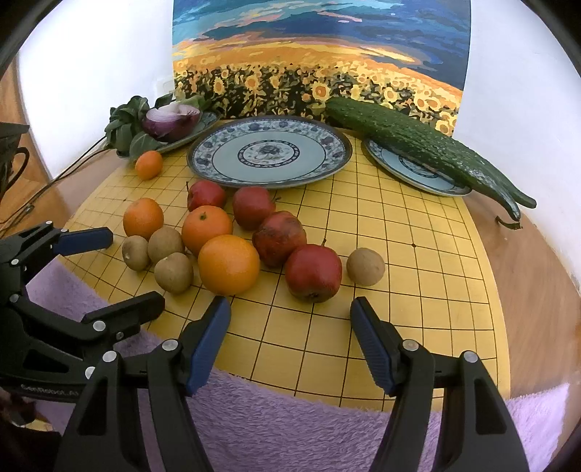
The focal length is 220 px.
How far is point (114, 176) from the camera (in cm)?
22.8
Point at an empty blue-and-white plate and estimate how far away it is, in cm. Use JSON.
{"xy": [269, 153], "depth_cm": 23.1}
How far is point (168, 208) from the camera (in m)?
0.180
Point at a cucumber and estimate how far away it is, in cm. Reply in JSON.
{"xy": [429, 151], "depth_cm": 19.2}
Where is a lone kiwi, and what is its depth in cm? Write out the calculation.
Pixel: (365, 266)
Edge pixels: (359, 285), (371, 249)
Size in pixels = √((371 - 359)² + (285 - 249)²) = 38 px
Physical size ≈ 2.2 cm
Depth = focal length · physical size / size in pixels = 220 · 2.2 / 38 = 12.7 cm
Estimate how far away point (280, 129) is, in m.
0.271
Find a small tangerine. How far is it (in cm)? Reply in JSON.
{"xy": [149, 165], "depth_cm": 19.6}
